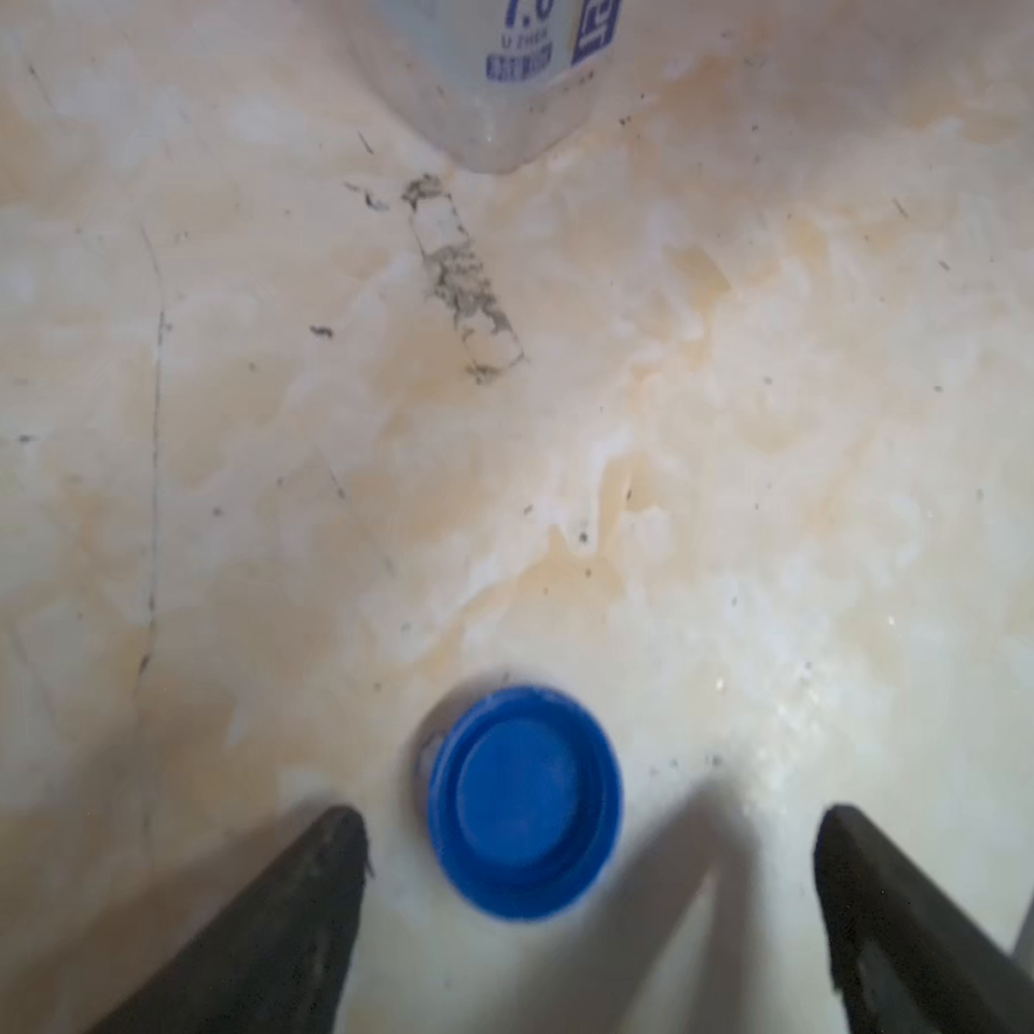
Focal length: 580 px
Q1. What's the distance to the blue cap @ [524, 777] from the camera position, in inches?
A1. Approximately 4.1 in.

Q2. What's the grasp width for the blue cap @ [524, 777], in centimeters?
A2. Looks like 3.3 cm.

